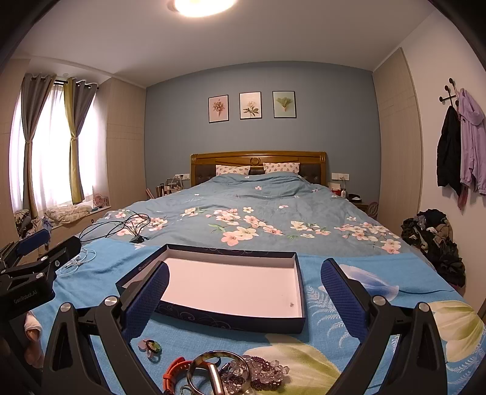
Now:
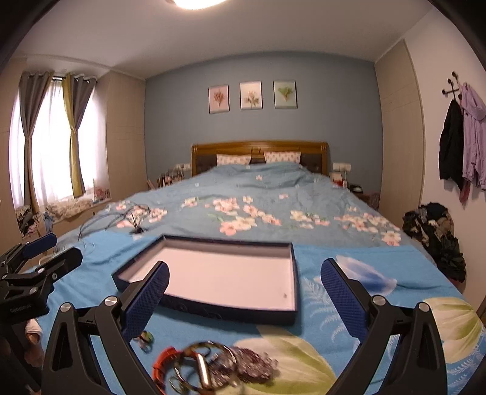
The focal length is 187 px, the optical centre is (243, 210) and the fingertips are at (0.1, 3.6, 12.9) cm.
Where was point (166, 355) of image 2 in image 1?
[176, 365]
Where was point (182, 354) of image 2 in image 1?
[193, 364]
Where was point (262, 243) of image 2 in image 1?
[266, 252]
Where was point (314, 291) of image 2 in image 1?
[319, 300]
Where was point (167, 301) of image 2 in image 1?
[173, 310]
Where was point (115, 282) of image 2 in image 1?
[118, 290]
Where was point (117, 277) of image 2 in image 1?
[121, 286]
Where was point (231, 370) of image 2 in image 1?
[242, 378]
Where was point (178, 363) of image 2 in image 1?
[190, 374]
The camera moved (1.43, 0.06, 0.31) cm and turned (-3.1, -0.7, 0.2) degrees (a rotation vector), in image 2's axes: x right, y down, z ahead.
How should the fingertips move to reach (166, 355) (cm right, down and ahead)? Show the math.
Same point in image 1: (176, 365)
Lens distortion: too large to triangulate
Depth by eye ≈ 14.8 cm
Right of the camera ≈ -8.7 cm
Down from the camera ≈ 16.1 cm
Offset = (right, down, depth) - fingertips = (-8.7, 16.1, 14.8) - (0.1, 3.6, 12.9) = (-8.8, 12.5, 1.9) cm
Between the fingers? no
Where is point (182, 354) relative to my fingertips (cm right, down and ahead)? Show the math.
Same point in image 1: (193, 364)
Lens distortion: too large to triangulate
Depth by eye ≈ 14.7 cm
Right of the camera ≈ -6.5 cm
Down from the camera ≈ 15.3 cm
Offset = (right, down, depth) - fingertips = (-6.5, 15.3, 14.7) - (0.1, 3.6, 12.9) = (-6.6, 11.7, 1.8) cm
Between the fingers? no
